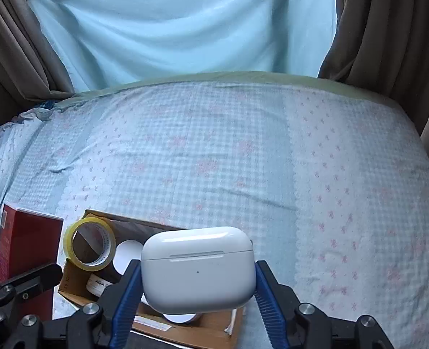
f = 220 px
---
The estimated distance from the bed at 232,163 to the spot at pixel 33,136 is 84.9 centimetres.
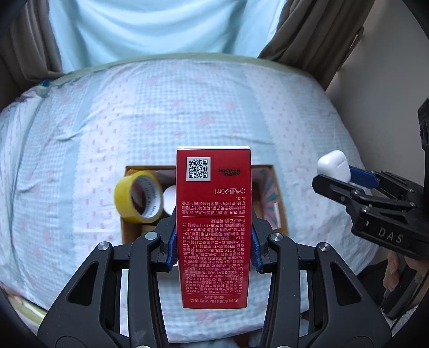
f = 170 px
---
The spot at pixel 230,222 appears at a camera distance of 8.0 centimetres.
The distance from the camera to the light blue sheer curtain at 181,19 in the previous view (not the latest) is 74.4 centimetres.
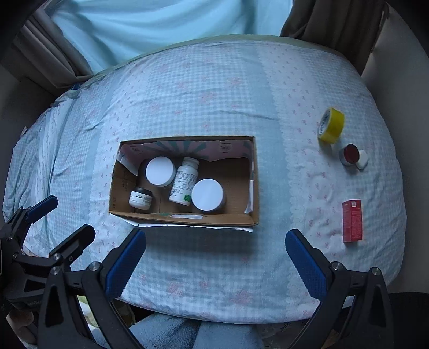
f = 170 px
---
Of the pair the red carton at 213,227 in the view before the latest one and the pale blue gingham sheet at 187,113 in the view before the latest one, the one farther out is the pale blue gingham sheet.
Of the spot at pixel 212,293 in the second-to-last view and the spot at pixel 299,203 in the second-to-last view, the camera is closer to the spot at pixel 212,293 in the second-to-last view.
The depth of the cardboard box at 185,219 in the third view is 29.2 centimetres.
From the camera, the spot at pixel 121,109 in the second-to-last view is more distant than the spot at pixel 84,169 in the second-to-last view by 9.3 centimetres.
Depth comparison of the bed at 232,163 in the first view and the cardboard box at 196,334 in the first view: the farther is the bed.
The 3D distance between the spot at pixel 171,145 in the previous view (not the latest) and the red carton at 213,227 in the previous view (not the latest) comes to 37.4 centimetres.
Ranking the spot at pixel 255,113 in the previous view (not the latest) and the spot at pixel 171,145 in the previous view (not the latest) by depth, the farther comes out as the spot at pixel 255,113 in the previous view (not the latest).
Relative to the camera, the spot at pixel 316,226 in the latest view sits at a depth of 32.8 centimetres.
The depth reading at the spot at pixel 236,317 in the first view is 24.6 centimetres.
